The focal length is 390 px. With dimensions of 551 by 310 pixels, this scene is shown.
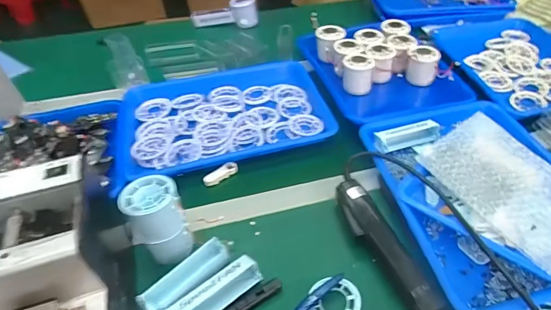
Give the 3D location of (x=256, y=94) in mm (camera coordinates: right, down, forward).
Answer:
(-34, -115, 742)

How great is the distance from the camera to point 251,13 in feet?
3.124

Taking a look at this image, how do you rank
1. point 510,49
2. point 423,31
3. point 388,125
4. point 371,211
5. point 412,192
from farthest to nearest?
point 423,31 → point 510,49 → point 388,125 → point 412,192 → point 371,211

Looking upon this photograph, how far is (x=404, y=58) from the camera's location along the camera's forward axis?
0.724 metres

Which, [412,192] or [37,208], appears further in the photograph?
[412,192]

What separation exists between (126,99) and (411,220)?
54.2 centimetres

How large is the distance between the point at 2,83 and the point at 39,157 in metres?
0.229

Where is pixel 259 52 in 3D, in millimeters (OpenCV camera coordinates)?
(-32, -224, 856)

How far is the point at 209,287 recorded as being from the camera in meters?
0.432

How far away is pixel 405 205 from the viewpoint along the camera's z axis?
0.486 m

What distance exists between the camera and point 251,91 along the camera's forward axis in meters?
0.749

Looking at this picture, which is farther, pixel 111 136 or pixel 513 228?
pixel 111 136

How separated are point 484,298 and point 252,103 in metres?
0.491

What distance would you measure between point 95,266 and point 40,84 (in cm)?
83.9

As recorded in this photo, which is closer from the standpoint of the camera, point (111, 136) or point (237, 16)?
point (111, 136)

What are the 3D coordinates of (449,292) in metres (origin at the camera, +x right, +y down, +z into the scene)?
(0.187, 0.148, 0.397)

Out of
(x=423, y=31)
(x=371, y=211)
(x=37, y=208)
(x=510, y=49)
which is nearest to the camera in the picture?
(x=37, y=208)

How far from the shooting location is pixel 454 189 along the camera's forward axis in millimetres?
480

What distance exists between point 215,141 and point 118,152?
14.3 centimetres

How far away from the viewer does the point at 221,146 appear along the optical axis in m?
0.637

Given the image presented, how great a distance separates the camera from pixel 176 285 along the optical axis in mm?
442

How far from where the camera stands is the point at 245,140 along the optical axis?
2.100 feet

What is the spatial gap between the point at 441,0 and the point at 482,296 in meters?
0.803
